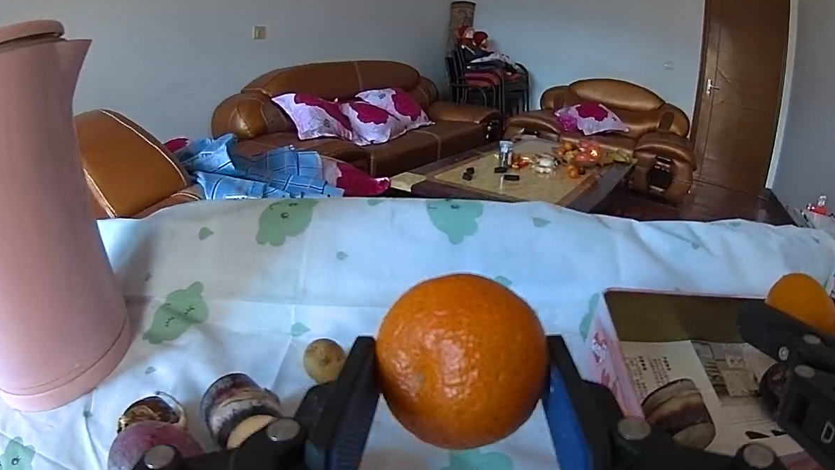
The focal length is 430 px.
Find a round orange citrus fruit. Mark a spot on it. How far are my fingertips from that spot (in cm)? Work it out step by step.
Where the fingertips would meet: pixel (458, 350), depth: about 13.1 cm
Round orange citrus fruit: pixel (461, 346), depth: about 9.7 cm
Ahead = object depth - fingertip depth = 9.7 - 13.1 = -3.4 cm
Right of the fingertips: about 0.1 cm
Down from the fingertips: about -1.0 cm
Total distance = sqrt(ahead^2 + right^2 + down^2) = sqrt((-3.4)^2 + 0.1^2 + (-1.0)^2) = 3.5 cm
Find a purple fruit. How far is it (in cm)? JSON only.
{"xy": [128, 447], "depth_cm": 12.3}
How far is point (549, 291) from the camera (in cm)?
31.7
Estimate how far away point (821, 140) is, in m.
2.42
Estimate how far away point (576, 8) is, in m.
3.79
